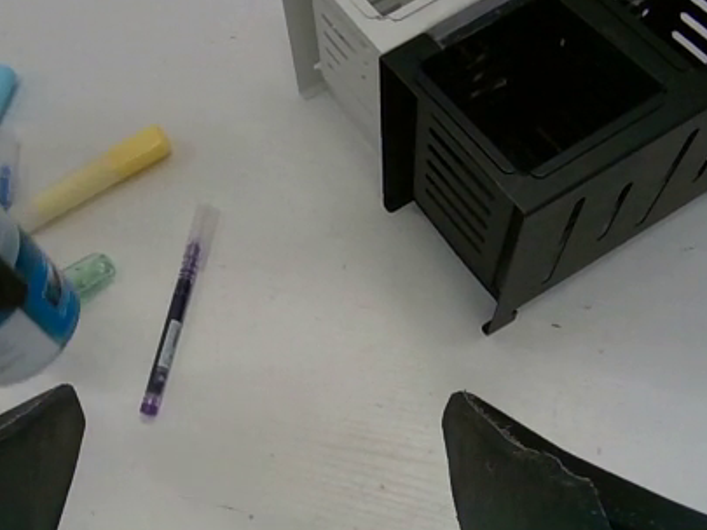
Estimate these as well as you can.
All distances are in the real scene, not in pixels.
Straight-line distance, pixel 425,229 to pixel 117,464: 0.232 m.
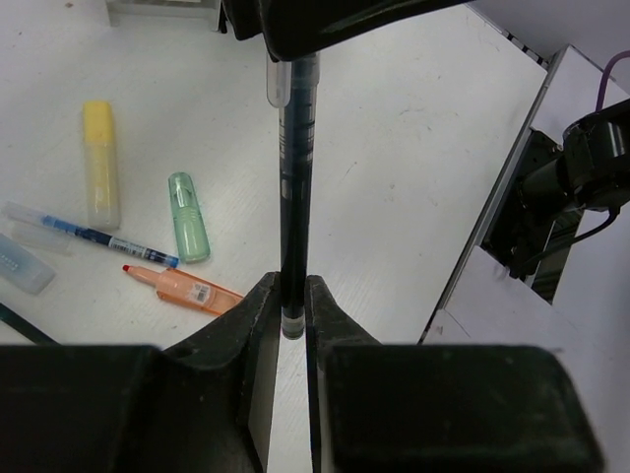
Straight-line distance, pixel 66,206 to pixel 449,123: 0.429 m.
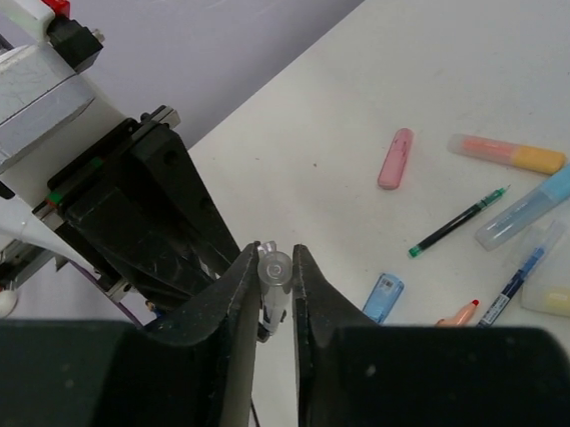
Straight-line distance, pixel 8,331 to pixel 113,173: 0.159 m.
